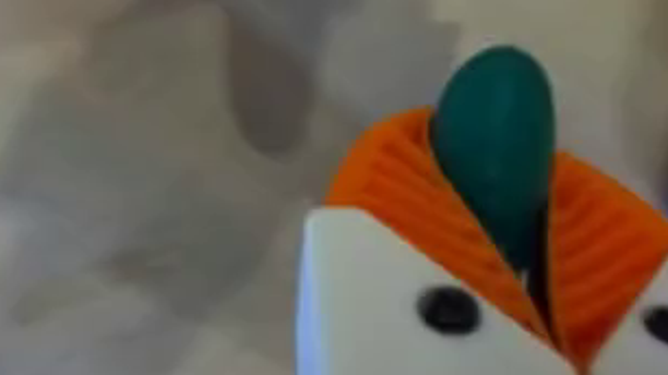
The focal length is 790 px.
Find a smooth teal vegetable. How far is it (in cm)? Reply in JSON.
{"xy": [498, 147], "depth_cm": 14.8}
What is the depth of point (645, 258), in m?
0.13
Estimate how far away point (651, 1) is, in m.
0.28
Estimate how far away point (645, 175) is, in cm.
32.3
